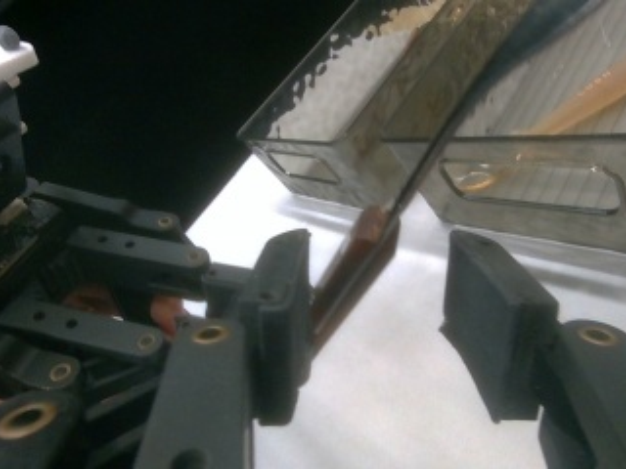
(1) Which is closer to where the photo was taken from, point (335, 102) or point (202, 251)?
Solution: Point (202, 251)
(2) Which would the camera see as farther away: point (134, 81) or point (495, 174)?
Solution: Point (134, 81)
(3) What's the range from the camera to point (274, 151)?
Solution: 34.3 cm
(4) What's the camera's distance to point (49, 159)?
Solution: 94.8 cm
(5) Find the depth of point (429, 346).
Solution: 22.2 cm
